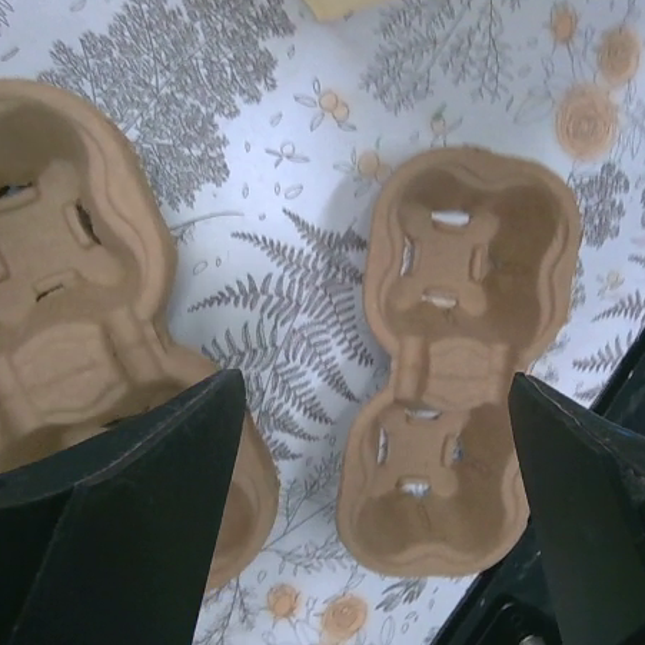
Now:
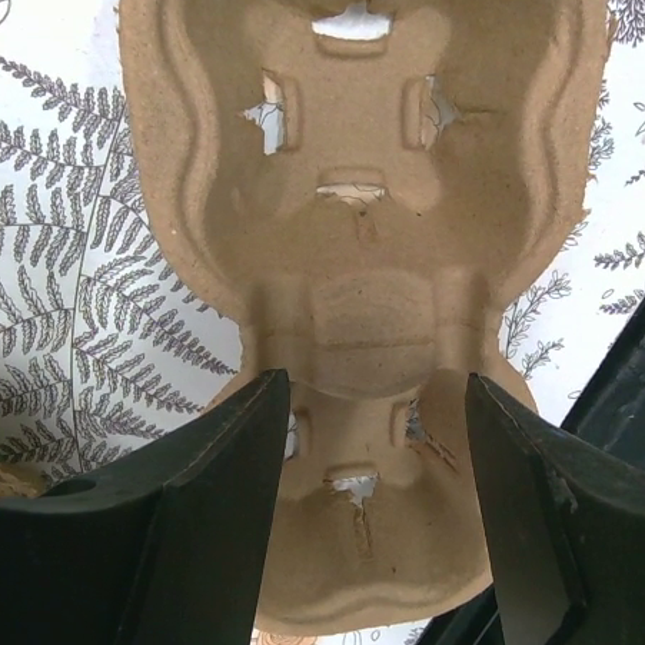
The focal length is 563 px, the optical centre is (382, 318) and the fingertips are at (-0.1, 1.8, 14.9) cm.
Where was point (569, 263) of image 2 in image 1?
[558, 362]
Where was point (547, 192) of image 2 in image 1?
[549, 307]
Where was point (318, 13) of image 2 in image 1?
[435, 209]
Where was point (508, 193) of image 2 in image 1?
[528, 307]
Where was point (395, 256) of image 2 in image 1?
[469, 333]
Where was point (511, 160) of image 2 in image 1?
[531, 290]
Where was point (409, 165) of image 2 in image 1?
[471, 289]
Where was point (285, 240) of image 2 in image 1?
[408, 320]
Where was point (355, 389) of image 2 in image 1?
[447, 400]
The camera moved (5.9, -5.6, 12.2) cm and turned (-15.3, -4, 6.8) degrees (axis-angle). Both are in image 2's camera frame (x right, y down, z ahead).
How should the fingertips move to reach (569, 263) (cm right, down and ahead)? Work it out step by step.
In image 1: (558, 362)
Lens distortion: small
Without the rotation = (558, 362) rotated by (15.3, 4, -6.8) degrees = (601, 185)
Parallax in y = 185 - 263 = -78 px
Pixels from centre = 185 - 318 = -133 px
Depth = (focal length · move down - pixels from centre · move ahead) / parallax = (563 · (-5.6) - (-133) · 12.2) / (-78) = (-3152.8 - (-1622.6)) / (-78) = -1530.2 / (-78) = 19.6 cm
Right of the camera = (x - centre x) · depth / focal length = (569 - 382) · 19.6 / 563 = 6.5 cm
Down from the camera = (y - centre y) · depth / focal length = (263 - 318) · 19.6 / 563 = -1.9 cm
From the fingertips = (right, down, depth) - fingertips = (6.5, -1.9, 19.6) - (-0.1, 1.8, 14.9) = (6.6, -3.7, 4.7) cm
Between the fingers? no
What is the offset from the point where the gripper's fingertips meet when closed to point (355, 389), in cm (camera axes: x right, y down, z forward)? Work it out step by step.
In image 1: (447, 400)
Lens distortion: small
Without the rotation = (447, 400) rotated by (15.3, 4, -6.8) degrees = (488, 238)
Parallax in y = 238 - 389 = -151 px
Pixels from centre = 238 - 318 = -80 px
Depth = (focal length · move down - pixels from centre · move ahead) / parallax = (563 · (-5.6) - (-80) · 12.2) / (-151) = (-3152.8 - (-976)) / (-151) = -2176.8 / (-151) = 14.4 cm
Right of the camera = (x - centre x) · depth / focal length = (355 - 382) · 14.4 / 563 = -0.7 cm
Down from the camera = (y - centre y) · depth / focal length = (389 - 318) · 14.4 / 563 = 1.8 cm
From the fingertips = (right, down, depth) - fingertips = (-0.7, 1.8, 14.4) - (-0.1, 1.8, 14.9) = (-0.6, 0.0, -0.5) cm
Between the fingers? yes
